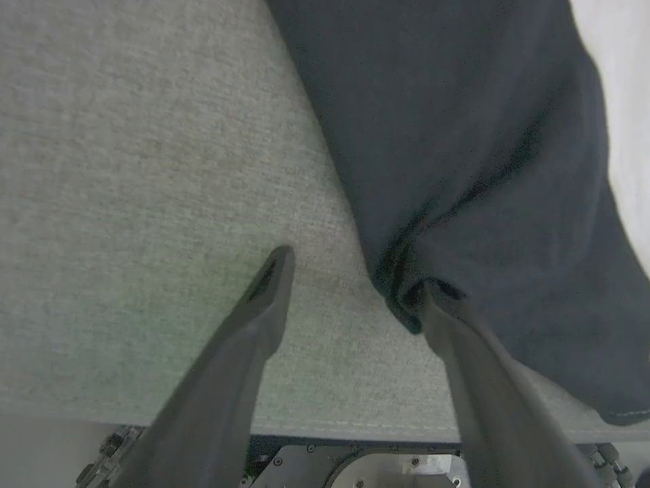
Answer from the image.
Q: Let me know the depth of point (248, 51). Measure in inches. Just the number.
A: 4.2
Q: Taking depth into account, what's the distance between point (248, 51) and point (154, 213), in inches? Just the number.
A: 2.4
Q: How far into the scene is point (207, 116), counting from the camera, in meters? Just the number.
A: 0.109
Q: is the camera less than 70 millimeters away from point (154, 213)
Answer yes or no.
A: no
